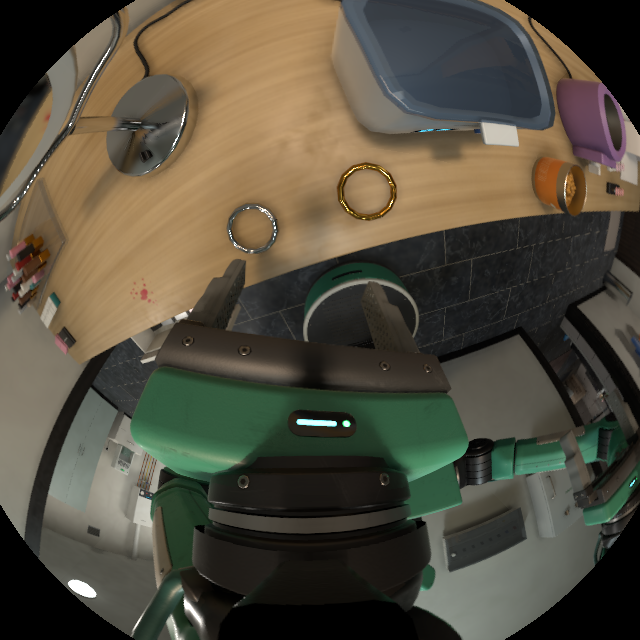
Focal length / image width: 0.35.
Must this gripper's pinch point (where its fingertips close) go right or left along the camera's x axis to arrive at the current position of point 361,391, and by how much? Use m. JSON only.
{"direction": "right", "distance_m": 0.024}

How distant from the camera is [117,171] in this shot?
15.7cm

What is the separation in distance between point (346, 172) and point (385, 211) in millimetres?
61

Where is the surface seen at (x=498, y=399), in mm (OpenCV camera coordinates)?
(1259, 561, 1144)

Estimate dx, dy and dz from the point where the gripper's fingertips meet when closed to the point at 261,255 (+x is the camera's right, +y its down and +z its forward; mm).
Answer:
(-61, -50, 95)

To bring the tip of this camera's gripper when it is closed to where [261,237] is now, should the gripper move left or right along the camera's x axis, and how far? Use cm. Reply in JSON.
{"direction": "left", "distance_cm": 5.9}

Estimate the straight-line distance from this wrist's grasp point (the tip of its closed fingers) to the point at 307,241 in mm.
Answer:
107

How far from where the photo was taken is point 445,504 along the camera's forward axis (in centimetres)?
32.7

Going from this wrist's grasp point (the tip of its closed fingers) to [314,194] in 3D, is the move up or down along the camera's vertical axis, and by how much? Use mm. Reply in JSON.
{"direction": "up", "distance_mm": 106}

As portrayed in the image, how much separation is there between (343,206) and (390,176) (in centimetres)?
6.2

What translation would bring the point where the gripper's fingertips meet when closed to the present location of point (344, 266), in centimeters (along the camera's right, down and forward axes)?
(12.4, -22.1, 85.1)

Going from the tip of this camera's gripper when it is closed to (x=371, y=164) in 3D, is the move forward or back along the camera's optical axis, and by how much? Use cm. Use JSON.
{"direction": "forward", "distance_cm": 2.4}

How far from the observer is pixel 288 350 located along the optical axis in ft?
0.247

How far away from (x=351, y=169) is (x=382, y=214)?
6.0 cm

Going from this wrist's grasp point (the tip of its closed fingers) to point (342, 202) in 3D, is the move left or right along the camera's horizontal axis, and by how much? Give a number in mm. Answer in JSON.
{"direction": "right", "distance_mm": 34}

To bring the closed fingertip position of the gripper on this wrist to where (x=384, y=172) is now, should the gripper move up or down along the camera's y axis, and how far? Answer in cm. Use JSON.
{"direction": "up", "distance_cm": 12.5}

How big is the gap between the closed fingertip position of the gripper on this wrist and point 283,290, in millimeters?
1077

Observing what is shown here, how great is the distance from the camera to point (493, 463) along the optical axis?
0.359 meters

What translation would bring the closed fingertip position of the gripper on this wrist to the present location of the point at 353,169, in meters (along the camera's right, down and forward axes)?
(0.044, -0.125, 0.027)

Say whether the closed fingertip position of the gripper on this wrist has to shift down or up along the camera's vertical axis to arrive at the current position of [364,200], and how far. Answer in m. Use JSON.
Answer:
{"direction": "up", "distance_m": 0.103}
